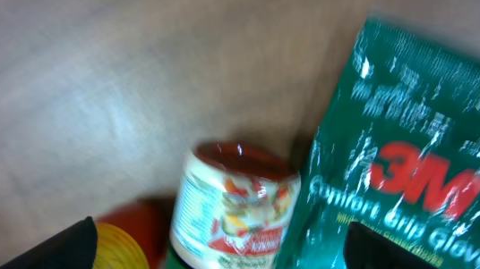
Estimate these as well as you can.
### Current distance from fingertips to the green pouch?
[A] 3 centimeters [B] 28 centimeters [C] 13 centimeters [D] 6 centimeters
[C] 13 centimeters

